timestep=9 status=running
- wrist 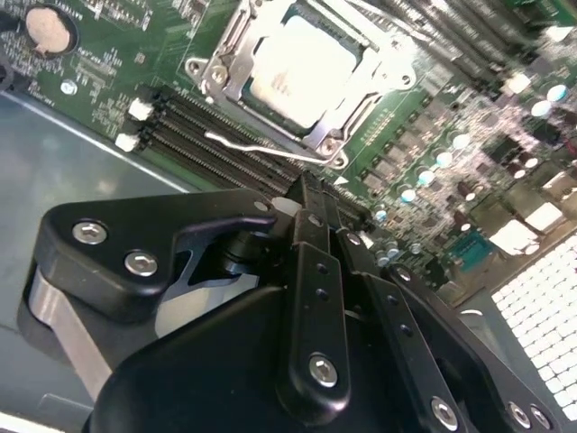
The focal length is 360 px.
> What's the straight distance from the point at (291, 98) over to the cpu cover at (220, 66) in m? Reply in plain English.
Approximately 0.038 meters.
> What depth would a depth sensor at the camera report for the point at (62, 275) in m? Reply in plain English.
Around 0.067 meters.
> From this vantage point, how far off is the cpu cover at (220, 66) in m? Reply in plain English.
0.177 meters, roughly.
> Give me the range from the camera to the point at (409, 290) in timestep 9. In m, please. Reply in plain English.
0.109 meters or so.
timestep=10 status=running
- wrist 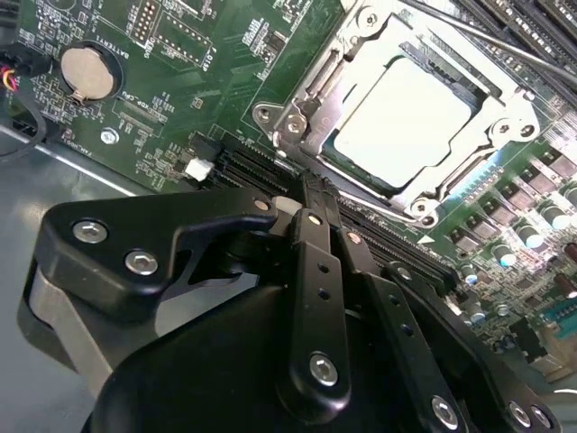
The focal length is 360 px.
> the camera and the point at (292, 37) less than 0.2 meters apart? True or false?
True
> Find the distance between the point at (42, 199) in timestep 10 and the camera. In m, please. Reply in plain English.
Approximately 0.139 meters.
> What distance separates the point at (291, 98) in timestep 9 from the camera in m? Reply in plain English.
It's 0.183 meters away.
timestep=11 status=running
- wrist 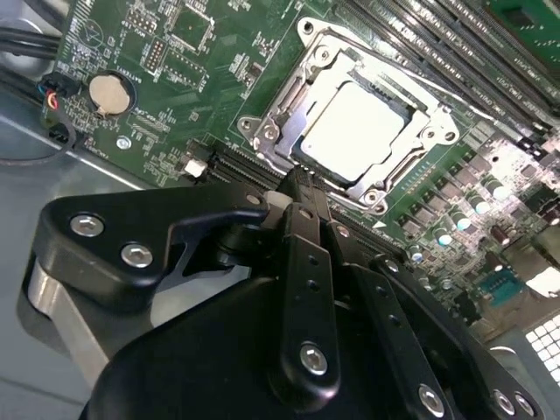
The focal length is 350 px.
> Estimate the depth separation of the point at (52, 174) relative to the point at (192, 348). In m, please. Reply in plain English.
0.111 meters behind.
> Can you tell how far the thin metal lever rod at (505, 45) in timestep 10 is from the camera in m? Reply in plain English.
It's roughly 0.127 meters from the lens.
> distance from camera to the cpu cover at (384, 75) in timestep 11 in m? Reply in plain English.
0.167 meters.
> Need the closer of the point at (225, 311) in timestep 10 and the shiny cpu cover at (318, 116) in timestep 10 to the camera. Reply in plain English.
The point at (225, 311) in timestep 10 is nearer the lens.
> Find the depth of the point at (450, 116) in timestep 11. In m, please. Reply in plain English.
0.179 meters or so.
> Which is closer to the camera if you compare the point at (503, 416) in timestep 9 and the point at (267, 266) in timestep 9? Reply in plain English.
That's the point at (503, 416) in timestep 9.
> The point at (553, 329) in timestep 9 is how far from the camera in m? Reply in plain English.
Maybe 0.175 meters.
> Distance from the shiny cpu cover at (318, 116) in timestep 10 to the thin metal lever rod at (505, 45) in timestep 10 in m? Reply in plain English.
Looks like 0.071 meters.
